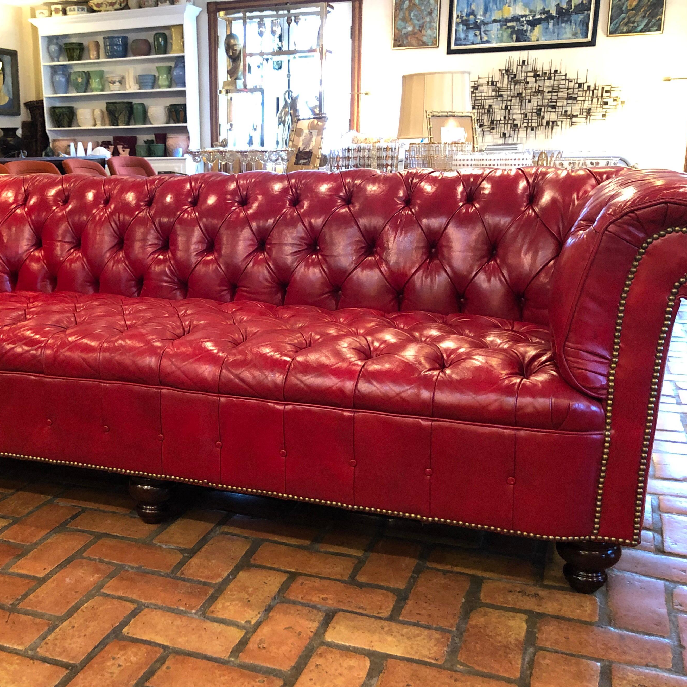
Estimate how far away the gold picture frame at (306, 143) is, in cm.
377.3
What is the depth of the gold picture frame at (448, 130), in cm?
434.8
